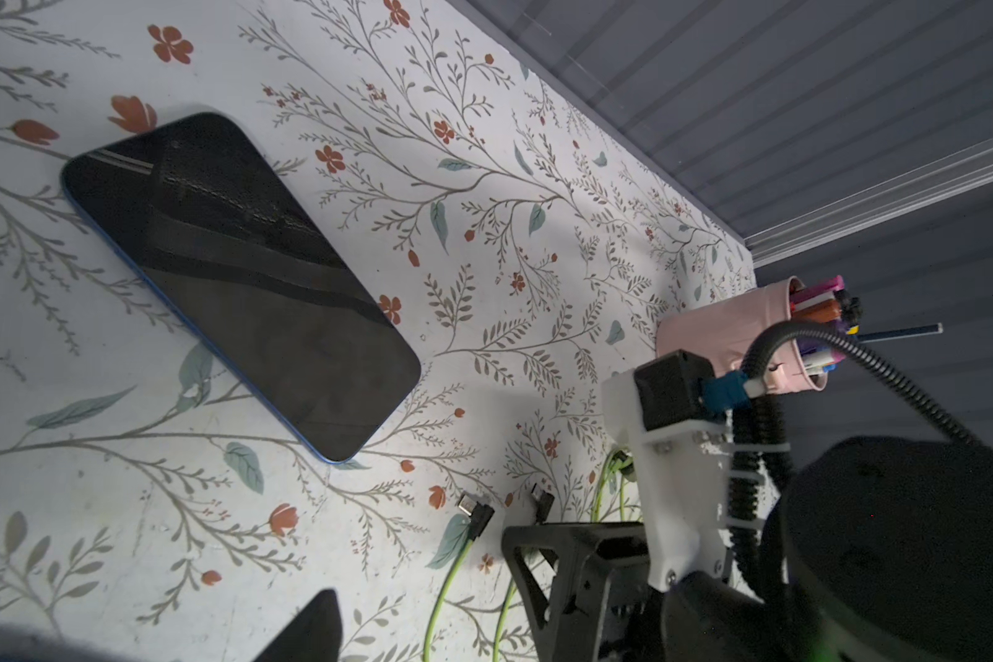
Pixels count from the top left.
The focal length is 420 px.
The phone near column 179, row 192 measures 7.2 cm across.
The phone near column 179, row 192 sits 17.1 cm from the camera.
